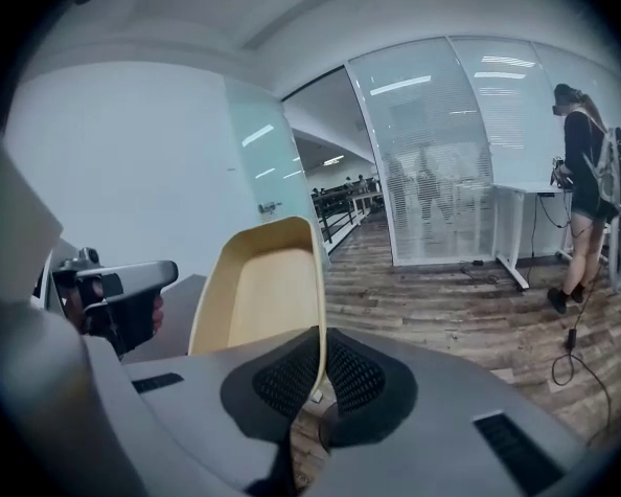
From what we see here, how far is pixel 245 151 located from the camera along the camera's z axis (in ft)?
4.610

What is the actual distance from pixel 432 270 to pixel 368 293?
2.684ft

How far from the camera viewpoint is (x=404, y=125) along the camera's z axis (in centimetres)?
124.2

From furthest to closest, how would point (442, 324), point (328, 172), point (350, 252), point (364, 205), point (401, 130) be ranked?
point (364, 205)
point (328, 172)
point (350, 252)
point (401, 130)
point (442, 324)

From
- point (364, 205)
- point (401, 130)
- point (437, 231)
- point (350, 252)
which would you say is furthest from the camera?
point (364, 205)

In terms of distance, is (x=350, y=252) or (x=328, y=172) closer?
(x=350, y=252)

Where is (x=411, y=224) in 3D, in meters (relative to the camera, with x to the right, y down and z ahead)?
(1.146, -0.276, 1.608)

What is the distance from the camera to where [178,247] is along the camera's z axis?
98.8cm

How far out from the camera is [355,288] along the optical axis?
1725 millimetres

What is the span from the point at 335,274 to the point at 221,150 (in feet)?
6.376

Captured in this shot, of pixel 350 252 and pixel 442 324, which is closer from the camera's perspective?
pixel 442 324

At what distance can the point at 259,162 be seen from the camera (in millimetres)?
1540

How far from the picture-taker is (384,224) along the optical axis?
3819 mm

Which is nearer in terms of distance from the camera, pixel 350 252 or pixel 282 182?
pixel 282 182

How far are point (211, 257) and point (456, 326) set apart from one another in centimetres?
194.6

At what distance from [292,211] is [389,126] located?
145.8 cm

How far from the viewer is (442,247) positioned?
4.937 feet

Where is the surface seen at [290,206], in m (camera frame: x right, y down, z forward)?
(-0.245, -0.497, 1.861)

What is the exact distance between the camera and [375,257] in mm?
2266

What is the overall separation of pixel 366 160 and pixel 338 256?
3.198 metres

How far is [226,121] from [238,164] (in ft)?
1.559

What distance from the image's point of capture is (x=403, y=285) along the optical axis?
1.494 metres

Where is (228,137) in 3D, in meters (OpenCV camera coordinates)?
(-0.794, -1.045, 1.258)
